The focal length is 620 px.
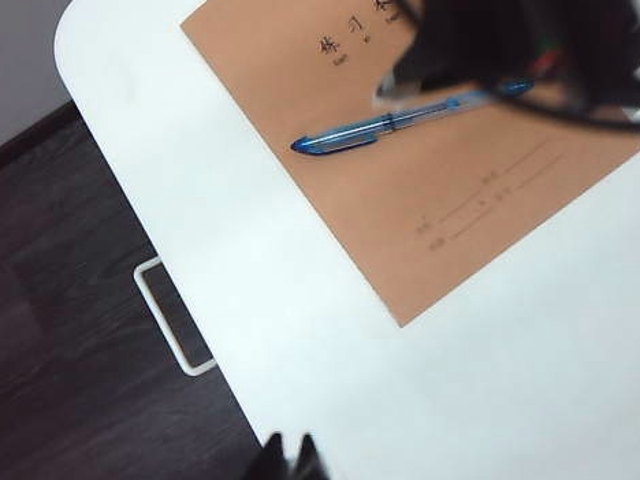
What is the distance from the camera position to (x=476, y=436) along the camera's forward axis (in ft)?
1.18

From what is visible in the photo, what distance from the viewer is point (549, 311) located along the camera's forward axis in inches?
14.06

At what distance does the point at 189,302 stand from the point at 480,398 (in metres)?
0.19

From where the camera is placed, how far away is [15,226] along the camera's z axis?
127.0cm

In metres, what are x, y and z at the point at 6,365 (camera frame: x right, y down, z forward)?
(-0.604, 0.241, 1.248)

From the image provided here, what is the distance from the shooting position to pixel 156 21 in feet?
1.43

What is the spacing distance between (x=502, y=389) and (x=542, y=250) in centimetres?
8.3

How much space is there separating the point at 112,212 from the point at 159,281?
2.756ft

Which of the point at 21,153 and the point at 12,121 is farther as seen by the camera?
the point at 21,153

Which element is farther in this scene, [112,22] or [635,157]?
[112,22]

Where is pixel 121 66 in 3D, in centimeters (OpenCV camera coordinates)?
(-14.0, -12.2, 44.0)

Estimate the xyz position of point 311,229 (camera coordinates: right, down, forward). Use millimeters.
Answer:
(-6, -7, 396)

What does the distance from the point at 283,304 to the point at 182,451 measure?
2.796 ft

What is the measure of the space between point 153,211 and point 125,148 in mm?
50

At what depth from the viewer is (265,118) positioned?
40.9cm

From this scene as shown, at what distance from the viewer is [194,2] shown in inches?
16.94

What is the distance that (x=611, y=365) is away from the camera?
1.140ft

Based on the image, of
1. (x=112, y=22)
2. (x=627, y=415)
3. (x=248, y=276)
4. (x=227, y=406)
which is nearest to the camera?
(x=627, y=415)

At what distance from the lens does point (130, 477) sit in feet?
3.83

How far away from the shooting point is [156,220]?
0.42m

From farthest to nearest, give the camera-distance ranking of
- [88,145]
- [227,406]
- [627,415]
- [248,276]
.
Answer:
[88,145], [227,406], [248,276], [627,415]

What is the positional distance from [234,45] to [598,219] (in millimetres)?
259

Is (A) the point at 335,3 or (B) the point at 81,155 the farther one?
(B) the point at 81,155
